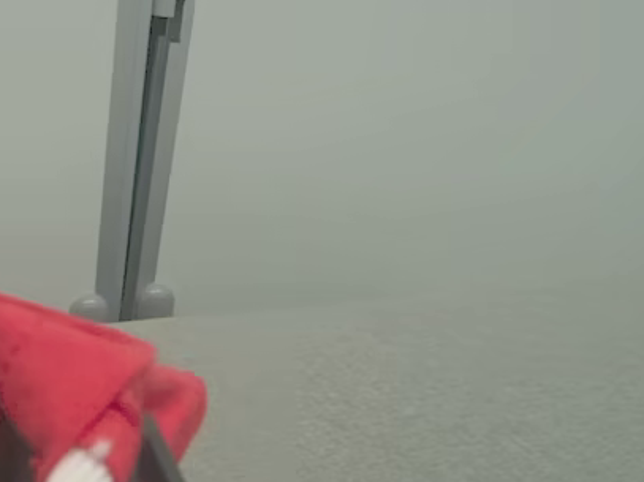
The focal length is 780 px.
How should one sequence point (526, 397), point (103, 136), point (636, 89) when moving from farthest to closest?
point (636, 89), point (103, 136), point (526, 397)

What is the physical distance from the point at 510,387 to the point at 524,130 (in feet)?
1.773

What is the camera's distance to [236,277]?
81.8 cm

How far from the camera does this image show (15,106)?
61.9 centimetres

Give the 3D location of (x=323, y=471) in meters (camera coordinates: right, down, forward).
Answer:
(0.002, 0.095, 0.325)

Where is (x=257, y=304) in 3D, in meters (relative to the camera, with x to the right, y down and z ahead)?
(-0.067, 0.067, 0.843)

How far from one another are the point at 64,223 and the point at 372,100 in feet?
1.045

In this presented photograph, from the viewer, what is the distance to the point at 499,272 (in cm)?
100.3

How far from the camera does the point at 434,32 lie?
0.817 m

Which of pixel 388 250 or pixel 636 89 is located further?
pixel 636 89

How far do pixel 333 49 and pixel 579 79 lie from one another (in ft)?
0.989

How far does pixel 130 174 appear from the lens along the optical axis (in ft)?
2.315

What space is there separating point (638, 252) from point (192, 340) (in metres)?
0.825

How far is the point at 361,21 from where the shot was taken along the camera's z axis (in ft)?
2.531

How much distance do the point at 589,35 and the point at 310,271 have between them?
0.358 m

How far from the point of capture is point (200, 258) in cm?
78.7

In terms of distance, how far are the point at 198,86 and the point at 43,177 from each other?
0.522ft

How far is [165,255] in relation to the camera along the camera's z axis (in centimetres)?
76.6

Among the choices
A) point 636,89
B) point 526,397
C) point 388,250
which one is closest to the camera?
point 526,397

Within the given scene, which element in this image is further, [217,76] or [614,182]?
[614,182]

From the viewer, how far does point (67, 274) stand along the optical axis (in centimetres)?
70.5

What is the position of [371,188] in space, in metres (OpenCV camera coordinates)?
(0.045, -0.050, 0.856)

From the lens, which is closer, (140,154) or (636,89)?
(140,154)
